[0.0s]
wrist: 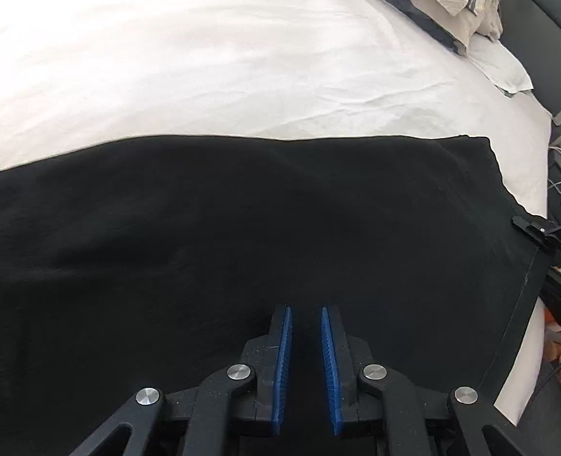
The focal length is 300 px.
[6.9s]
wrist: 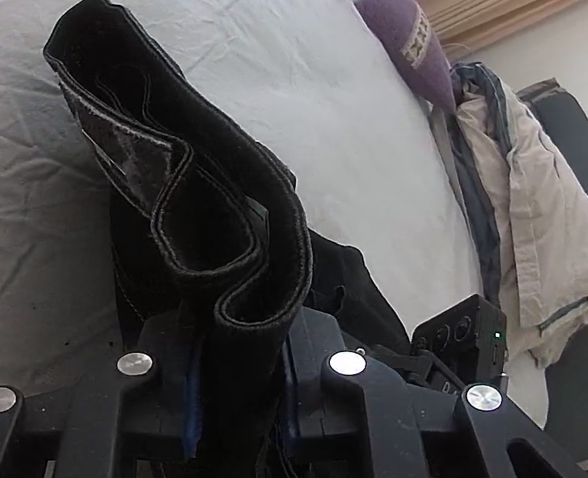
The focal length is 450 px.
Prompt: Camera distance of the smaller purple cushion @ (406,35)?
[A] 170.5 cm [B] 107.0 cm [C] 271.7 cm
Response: [B] 107.0 cm

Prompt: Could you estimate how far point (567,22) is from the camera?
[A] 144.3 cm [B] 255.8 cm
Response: [B] 255.8 cm

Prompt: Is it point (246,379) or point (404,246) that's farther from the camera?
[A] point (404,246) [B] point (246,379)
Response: [A] point (404,246)

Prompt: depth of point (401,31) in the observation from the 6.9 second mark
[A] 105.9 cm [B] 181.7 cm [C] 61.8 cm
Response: [A] 105.9 cm

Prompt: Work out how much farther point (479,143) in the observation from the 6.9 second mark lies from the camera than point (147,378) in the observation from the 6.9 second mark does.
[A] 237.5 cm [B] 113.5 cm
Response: [B] 113.5 cm

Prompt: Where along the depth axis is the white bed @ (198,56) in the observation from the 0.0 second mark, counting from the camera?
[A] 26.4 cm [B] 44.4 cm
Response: [A] 26.4 cm

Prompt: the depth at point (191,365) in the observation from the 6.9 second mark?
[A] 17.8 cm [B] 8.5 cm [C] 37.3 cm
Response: [B] 8.5 cm

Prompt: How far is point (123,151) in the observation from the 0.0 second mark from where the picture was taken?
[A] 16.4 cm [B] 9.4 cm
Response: [A] 16.4 cm

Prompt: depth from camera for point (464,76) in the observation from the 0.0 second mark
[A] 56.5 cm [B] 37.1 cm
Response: [A] 56.5 cm

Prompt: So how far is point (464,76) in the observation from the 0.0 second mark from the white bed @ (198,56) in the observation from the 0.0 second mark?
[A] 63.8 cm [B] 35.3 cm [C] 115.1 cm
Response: [A] 63.8 cm

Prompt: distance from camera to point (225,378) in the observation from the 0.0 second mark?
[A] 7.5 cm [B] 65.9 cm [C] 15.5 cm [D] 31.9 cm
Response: [A] 7.5 cm

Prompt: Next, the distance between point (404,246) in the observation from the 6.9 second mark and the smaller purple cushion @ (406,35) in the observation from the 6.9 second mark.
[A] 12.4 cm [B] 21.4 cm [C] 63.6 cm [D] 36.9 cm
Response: [C] 63.6 cm

